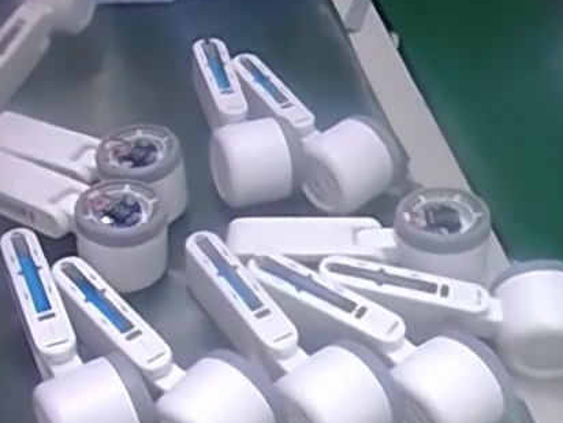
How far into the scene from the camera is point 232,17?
32.04 inches

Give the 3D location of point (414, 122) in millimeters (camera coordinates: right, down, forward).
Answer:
(125, -84, 847)

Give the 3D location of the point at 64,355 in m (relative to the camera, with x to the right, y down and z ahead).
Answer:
(-0.121, 0.080, 0.478)

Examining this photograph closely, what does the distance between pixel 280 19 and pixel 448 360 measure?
1.399ft

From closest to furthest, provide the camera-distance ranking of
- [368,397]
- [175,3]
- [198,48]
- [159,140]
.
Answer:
[368,397] < [159,140] < [198,48] < [175,3]

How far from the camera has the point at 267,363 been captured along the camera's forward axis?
49.6 cm

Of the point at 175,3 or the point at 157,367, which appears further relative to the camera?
the point at 175,3

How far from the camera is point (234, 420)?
1.485 feet

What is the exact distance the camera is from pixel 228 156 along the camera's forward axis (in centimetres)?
61.3

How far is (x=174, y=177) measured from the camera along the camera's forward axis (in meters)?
0.575

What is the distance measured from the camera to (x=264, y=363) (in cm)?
49.6

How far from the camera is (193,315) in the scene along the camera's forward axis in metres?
0.575

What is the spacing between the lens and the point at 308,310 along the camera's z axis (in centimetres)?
52.0

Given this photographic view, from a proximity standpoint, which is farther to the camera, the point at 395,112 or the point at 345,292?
the point at 395,112

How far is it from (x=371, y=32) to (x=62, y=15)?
27.2 cm

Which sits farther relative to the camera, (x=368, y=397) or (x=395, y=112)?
(x=395, y=112)

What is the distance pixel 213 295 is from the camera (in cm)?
57.2

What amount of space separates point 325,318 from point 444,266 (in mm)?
89

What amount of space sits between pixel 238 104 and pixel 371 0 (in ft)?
0.775

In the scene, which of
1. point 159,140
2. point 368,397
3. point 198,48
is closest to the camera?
point 368,397

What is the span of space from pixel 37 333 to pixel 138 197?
0.368 feet

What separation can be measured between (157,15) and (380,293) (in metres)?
0.387

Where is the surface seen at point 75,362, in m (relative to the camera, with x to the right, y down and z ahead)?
(-0.115, 0.084, 0.478)
